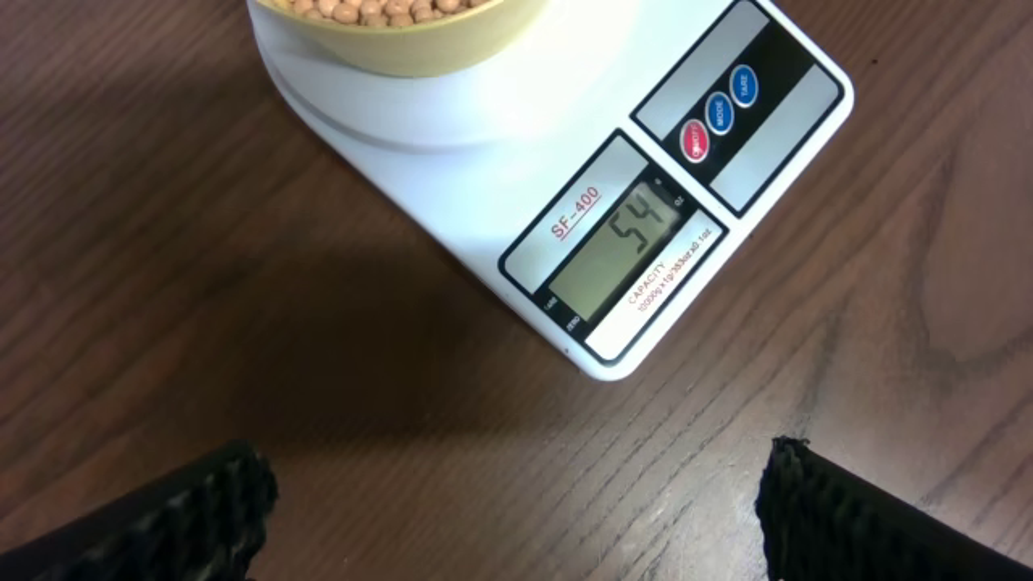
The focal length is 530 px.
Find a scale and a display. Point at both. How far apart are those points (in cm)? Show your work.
Scale: at (589, 160), depth: about 18.7 cm
Display: at (643, 218), depth: about 18.8 cm
Offset in the image plane: about 2.8 cm
Depth offset = 18.8 - 18.7 = 0.1 cm
Straight-line distance = sqrt(offset in the image plane^2 + depth offset^2) = sqrt(2.8^2 + 0.1^2) = 2.8 cm
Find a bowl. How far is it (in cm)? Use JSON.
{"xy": [431, 49], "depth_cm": 14.8}
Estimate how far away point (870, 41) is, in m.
0.216
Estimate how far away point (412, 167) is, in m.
0.185
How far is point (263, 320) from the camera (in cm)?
20.0
